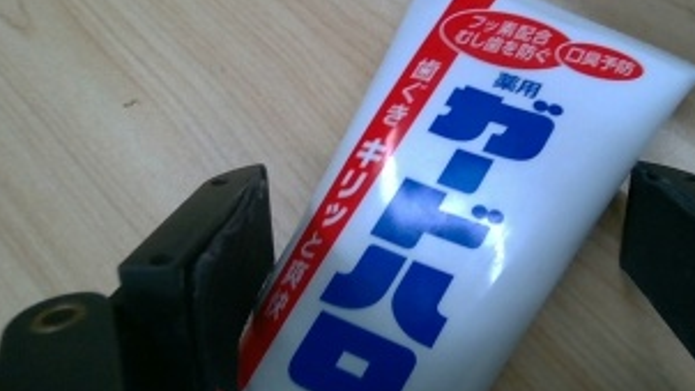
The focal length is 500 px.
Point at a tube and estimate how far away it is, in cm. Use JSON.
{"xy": [461, 146], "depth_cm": 9.5}
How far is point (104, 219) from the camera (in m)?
0.125
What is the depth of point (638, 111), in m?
0.084
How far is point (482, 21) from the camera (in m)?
0.103
